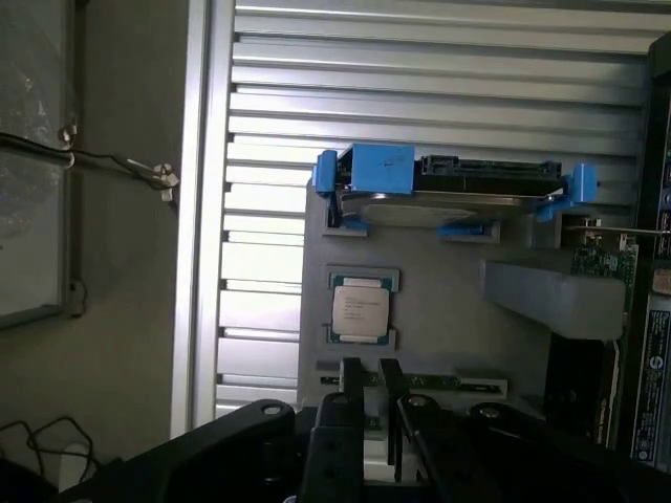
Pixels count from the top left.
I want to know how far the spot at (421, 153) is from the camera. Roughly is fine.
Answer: I'd estimate 0.33 m.
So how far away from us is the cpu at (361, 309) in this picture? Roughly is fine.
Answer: The camera is 0.32 m from the cpu at (361, 309).
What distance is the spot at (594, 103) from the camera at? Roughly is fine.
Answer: Around 0.33 m.
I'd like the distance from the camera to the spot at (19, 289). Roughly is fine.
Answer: Around 1.04 m.
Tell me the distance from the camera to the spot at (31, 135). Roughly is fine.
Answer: Roughly 0.98 m from the viewpoint.
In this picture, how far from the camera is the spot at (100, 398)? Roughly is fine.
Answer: Estimated at 1.19 m.
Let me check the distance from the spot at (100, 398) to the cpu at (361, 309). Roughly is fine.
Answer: The distance is about 1.19 m.
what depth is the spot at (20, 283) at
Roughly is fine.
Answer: Around 1.04 m.
